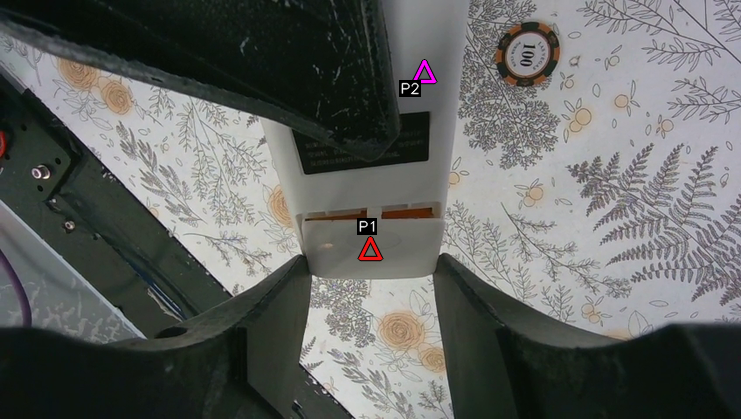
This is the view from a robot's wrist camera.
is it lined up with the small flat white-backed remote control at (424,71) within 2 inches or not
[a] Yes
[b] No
[b]
